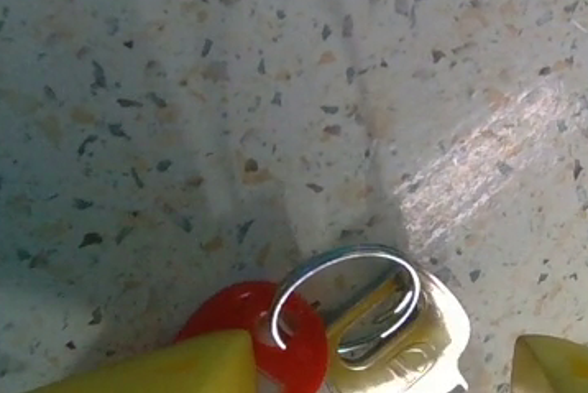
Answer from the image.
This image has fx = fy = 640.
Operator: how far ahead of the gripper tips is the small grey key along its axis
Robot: 0.8 cm.
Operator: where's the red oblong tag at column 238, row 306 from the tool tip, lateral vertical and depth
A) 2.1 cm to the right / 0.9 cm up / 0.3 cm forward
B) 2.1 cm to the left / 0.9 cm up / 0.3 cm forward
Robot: B) 2.1 cm to the left / 0.9 cm up / 0.3 cm forward
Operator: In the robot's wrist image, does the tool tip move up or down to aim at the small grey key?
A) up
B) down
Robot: B) down
